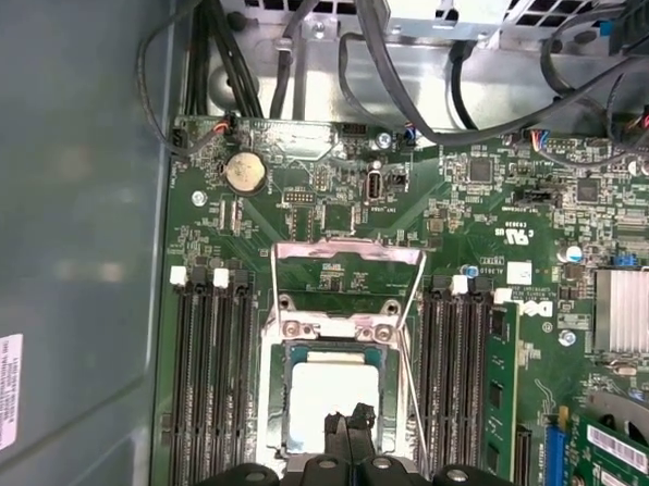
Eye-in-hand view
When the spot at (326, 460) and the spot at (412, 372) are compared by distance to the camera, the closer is the spot at (326, 460).
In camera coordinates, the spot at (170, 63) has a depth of 22.2cm.
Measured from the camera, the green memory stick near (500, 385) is 20.2cm away.
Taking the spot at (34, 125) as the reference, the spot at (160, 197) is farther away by 9.9cm.
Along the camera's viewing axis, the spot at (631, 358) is 22.4cm out.
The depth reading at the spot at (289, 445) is 21.0cm.
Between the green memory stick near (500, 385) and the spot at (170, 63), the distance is 22.8cm.
